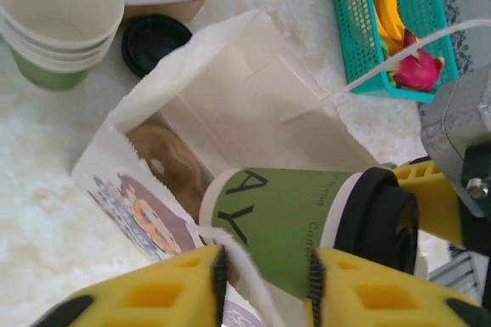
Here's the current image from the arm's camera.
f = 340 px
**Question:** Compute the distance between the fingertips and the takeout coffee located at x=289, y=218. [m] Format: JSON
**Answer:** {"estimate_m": 0.080}

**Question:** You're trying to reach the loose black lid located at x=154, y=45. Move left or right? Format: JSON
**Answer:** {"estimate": "left"}

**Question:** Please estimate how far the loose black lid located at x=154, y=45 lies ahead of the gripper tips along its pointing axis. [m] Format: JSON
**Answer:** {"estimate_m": 0.365}

